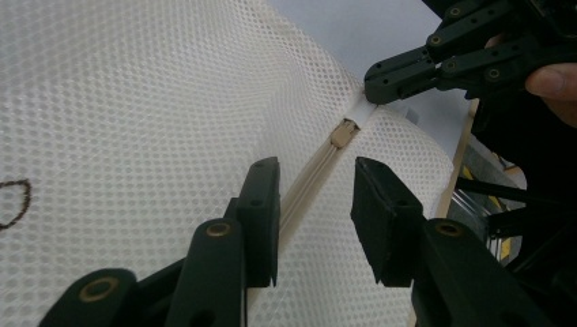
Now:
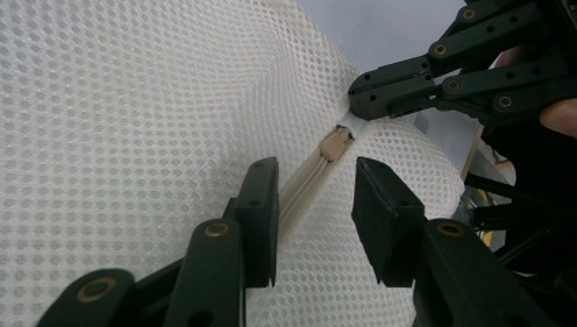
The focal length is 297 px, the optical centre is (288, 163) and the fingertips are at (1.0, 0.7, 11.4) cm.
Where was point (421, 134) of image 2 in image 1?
[413, 124]
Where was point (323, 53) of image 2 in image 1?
[327, 65]
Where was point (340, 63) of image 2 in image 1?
[342, 72]
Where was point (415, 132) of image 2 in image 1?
[408, 123]
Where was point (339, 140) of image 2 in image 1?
[346, 132]
